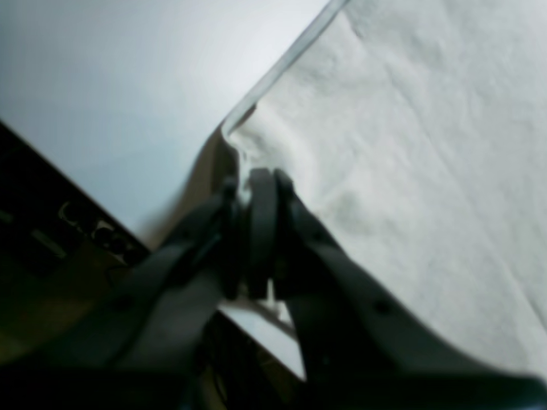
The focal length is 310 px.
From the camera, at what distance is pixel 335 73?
0.14 m

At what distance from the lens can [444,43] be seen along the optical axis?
16.2 centimetres

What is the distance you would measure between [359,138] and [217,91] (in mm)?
70

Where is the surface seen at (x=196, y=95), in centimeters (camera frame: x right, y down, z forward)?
(-3.0, -4.3, 12.0)

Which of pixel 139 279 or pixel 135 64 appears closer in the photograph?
pixel 139 279

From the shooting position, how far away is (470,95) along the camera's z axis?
17.2 centimetres

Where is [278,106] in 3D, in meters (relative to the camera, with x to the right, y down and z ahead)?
(0.002, -0.042, 0.133)

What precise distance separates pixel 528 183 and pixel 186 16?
206mm

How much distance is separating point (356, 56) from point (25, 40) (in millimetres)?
131

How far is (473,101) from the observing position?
174mm

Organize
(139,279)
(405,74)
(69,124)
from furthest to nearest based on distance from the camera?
(405,74) → (69,124) → (139,279)

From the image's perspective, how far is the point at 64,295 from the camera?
761mm

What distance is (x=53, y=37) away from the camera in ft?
0.34

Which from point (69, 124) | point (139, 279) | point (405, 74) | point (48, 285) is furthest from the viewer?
point (48, 285)

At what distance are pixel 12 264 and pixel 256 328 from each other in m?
0.88

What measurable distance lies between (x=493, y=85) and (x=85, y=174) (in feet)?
0.68

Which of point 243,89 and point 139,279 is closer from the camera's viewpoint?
point 139,279

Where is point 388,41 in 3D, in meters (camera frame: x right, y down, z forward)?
(0.054, -0.077, 0.152)

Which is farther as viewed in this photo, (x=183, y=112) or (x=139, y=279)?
(x=183, y=112)

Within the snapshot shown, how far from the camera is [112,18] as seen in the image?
0.356 ft

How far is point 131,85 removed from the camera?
0.366ft

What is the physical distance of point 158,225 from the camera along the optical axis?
11.7cm

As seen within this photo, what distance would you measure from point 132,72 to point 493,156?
0.19 meters
